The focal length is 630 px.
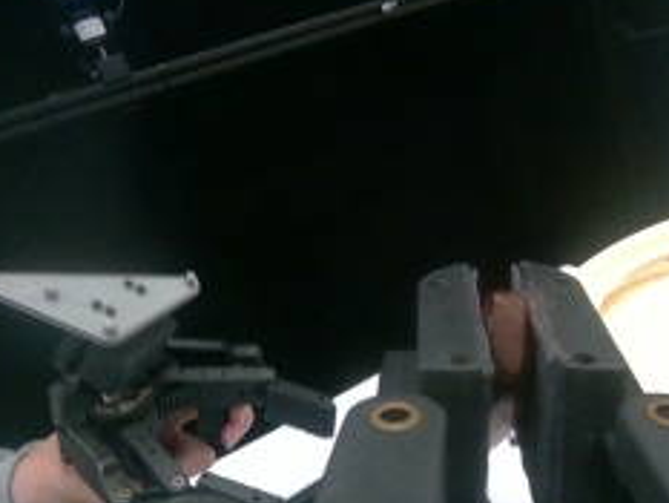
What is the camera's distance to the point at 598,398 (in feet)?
0.24

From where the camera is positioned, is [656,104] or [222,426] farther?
[656,104]

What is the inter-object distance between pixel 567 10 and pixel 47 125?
1.11 meters

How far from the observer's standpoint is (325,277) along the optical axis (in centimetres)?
130.9

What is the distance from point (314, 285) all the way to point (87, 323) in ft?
3.28

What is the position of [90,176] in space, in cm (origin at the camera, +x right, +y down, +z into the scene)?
(-40.2, -12.4, 113.6)

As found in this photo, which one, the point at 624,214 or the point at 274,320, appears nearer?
the point at 274,320

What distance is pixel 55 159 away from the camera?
1.11m

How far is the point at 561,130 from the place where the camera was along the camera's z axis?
146.8 cm

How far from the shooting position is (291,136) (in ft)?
4.07

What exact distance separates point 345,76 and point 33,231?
2.029 feet

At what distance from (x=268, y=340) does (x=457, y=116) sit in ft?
2.06

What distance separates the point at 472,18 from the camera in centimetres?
133.6

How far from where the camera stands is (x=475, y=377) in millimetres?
76

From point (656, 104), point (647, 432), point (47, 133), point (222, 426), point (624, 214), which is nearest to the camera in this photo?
point (647, 432)

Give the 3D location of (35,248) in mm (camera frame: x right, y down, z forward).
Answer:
(-485, -3, 1125)

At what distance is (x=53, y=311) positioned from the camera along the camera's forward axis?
1.016 feet
